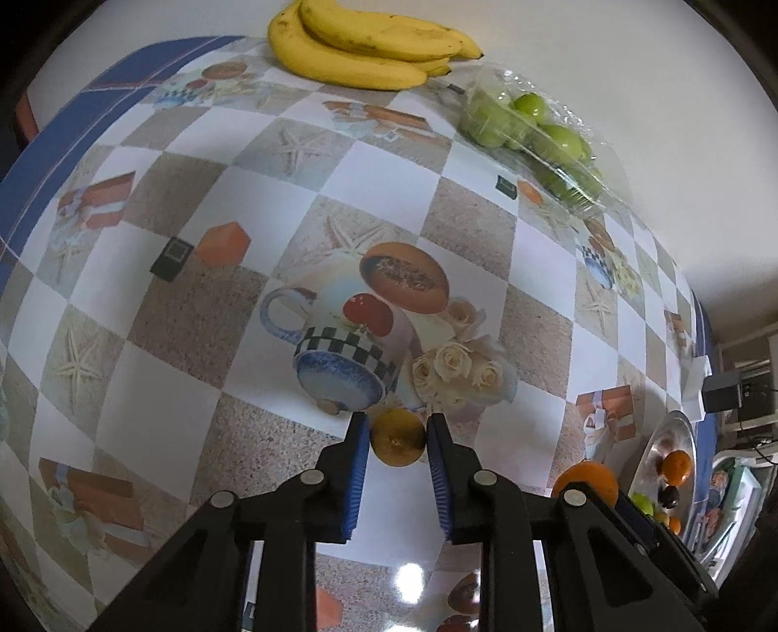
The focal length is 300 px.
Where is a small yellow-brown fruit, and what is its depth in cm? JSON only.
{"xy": [398, 440], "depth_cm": 11.8}
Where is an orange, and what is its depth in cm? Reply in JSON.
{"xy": [586, 478], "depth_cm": 10.6}
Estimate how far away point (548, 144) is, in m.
0.192
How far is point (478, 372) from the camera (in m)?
0.161
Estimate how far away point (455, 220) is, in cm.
18.2
